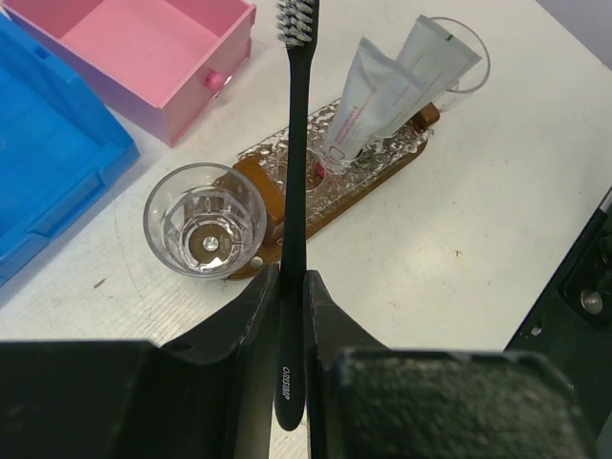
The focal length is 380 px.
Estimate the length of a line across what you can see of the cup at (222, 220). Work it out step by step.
True size: about 8.2 cm
Edges: (143, 220), (266, 220)
Size in pixels = 266 - 143 = 123 px
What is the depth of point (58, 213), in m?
0.310
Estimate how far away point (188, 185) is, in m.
0.287
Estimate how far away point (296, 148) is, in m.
0.127
